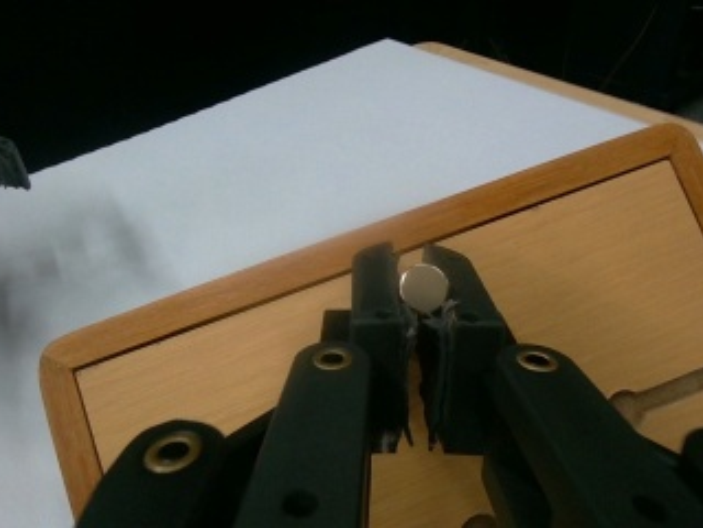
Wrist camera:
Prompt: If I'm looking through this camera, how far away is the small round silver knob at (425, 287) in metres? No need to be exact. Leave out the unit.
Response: 0.09

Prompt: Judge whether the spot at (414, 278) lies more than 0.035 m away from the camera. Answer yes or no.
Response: Yes.

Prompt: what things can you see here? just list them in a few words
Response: black gripper, silver disc, wooden board, white sheet

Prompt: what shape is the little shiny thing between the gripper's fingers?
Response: it looks round, like a small disc.

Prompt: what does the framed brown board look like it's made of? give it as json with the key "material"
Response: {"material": "wood"}

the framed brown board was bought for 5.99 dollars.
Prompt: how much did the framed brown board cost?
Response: it cost 5.99 dollars.

